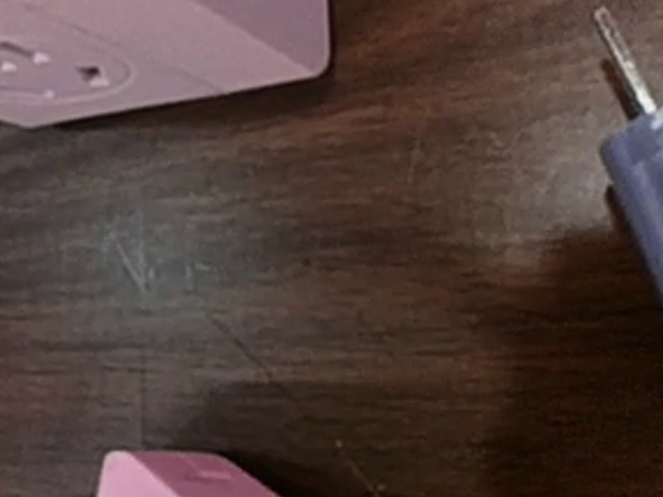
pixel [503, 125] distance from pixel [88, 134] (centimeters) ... 7
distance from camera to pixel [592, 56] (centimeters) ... 10
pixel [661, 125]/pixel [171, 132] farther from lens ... pixel [171, 132]
